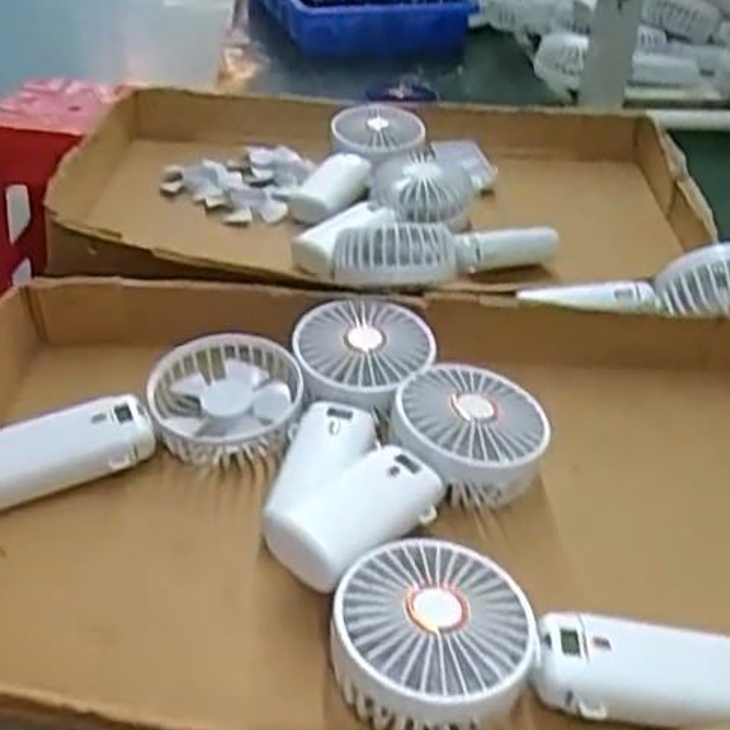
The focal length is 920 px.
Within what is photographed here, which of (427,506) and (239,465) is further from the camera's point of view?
(239,465)

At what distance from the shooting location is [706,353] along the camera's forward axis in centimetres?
61.3

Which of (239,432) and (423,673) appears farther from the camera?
(239,432)

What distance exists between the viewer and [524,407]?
1.727ft

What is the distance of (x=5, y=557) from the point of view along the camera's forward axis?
0.479 m

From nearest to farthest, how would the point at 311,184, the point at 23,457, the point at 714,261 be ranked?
the point at 23,457, the point at 714,261, the point at 311,184

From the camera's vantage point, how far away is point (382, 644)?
392mm

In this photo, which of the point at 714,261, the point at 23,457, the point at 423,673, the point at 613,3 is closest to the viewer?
the point at 423,673

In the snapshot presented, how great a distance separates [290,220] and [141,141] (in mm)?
227

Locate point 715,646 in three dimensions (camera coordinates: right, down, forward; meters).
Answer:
(0.159, 0.127, 0.422)

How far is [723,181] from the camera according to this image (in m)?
1.006

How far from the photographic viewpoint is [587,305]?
24.33 inches

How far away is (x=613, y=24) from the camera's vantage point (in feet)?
3.076

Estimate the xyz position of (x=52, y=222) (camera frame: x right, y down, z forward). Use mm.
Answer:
(-227, -104, 665)

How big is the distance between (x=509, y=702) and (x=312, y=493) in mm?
130

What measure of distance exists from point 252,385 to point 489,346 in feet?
0.562

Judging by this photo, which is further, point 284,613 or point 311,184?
point 311,184

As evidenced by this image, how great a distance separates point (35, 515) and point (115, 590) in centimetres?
7.1

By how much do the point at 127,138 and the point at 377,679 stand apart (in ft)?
2.159

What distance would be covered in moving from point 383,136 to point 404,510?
50.0cm

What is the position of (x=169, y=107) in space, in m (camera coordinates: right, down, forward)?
(-0.188, -0.248, 0.877)

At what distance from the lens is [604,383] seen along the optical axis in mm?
640

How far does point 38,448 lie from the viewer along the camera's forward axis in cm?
50.3
